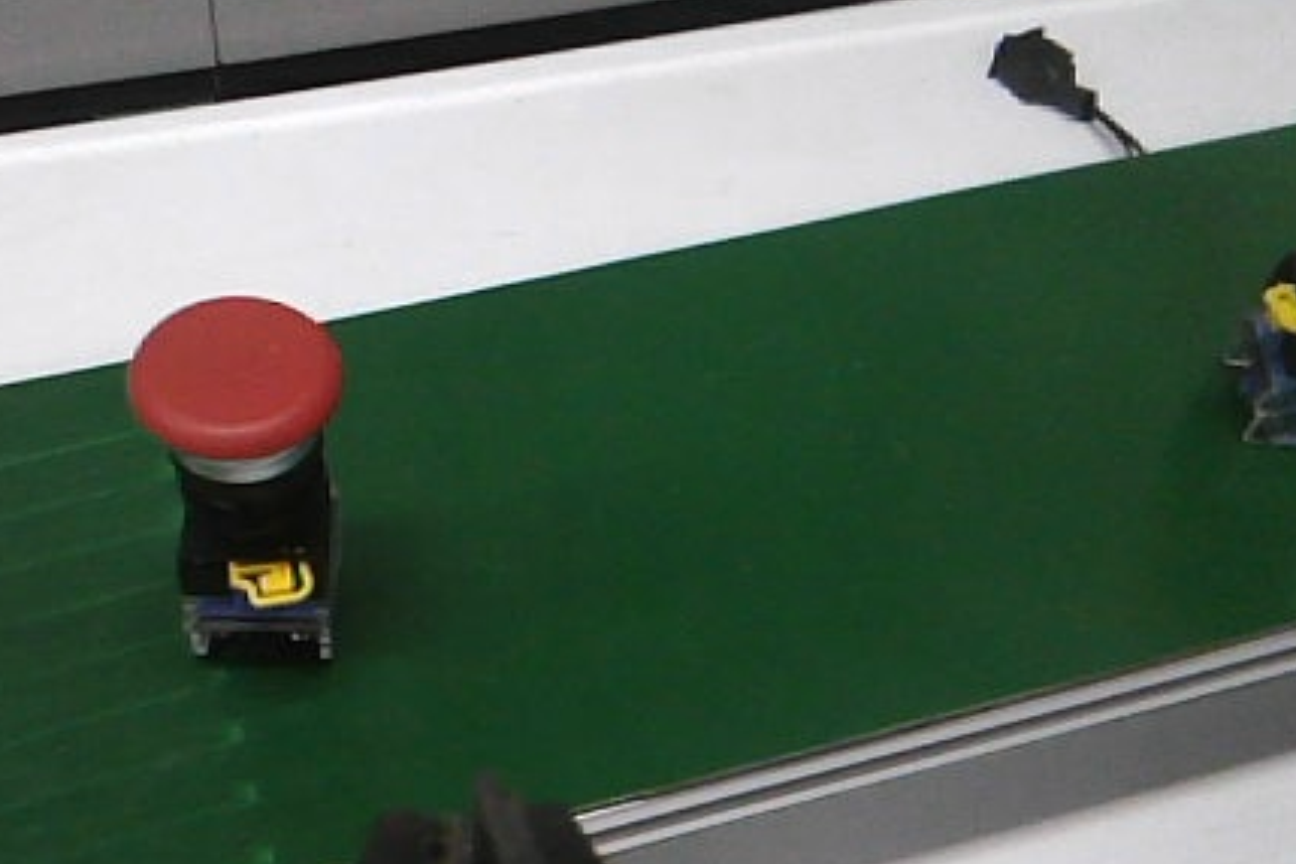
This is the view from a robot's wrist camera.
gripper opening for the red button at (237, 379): 36 mm
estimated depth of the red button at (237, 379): 256 mm
